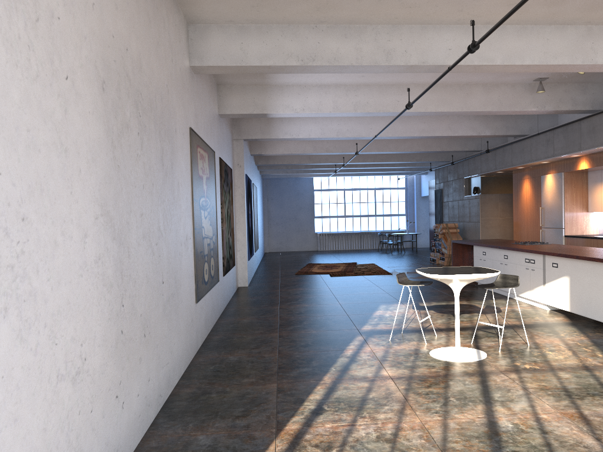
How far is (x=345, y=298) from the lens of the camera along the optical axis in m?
10.1

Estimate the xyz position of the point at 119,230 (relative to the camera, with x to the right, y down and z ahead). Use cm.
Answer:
(-134, -5, 342)

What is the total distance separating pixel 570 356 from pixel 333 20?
474 centimetres

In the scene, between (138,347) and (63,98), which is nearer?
(63,98)

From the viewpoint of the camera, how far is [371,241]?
2550 centimetres

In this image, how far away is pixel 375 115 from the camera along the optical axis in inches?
383

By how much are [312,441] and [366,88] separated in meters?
7.16

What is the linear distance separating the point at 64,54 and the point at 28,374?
1.55 meters

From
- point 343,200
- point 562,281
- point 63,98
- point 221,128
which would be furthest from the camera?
point 343,200

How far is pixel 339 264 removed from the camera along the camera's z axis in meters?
17.1

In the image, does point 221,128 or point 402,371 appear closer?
point 402,371

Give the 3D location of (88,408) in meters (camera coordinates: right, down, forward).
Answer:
(-1.26, 0.91, 2.79)

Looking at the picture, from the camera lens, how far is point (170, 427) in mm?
3983

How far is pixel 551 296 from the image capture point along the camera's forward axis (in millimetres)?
8097

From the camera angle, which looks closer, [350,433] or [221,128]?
[350,433]

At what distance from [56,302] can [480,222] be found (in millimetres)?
14013

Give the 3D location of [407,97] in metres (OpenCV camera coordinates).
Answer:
(1.52, -2.56, 9.51)

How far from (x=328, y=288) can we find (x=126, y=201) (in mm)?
8343

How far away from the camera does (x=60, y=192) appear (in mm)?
2523

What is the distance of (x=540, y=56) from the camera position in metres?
6.70

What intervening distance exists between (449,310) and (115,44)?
664 cm

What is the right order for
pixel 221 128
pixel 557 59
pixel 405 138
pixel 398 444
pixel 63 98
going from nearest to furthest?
1. pixel 63 98
2. pixel 398 444
3. pixel 557 59
4. pixel 221 128
5. pixel 405 138

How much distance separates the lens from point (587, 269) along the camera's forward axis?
7.12 m
